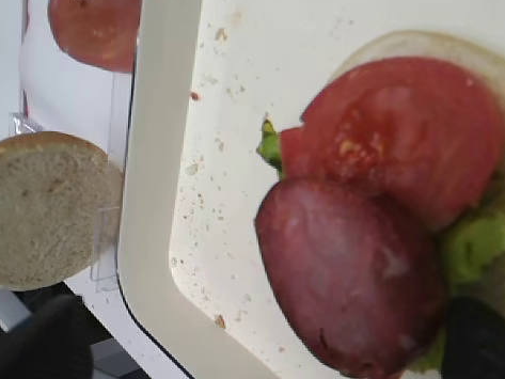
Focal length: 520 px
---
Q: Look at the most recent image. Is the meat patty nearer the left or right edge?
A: right
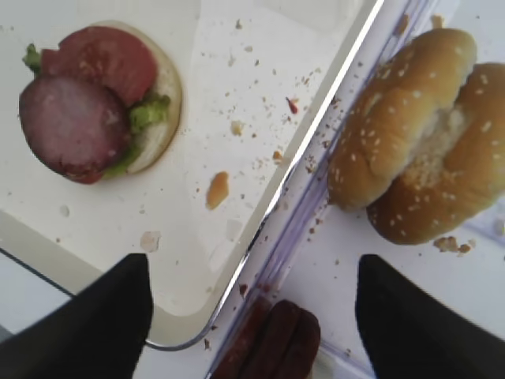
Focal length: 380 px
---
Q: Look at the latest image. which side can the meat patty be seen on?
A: left
